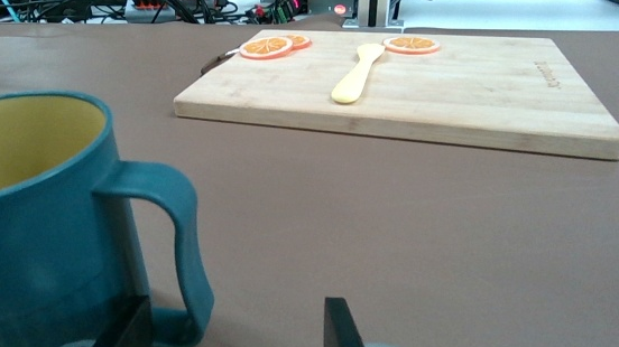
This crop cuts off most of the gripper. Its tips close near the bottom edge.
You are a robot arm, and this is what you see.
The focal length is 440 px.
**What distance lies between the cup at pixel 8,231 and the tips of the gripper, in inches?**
3.5 in

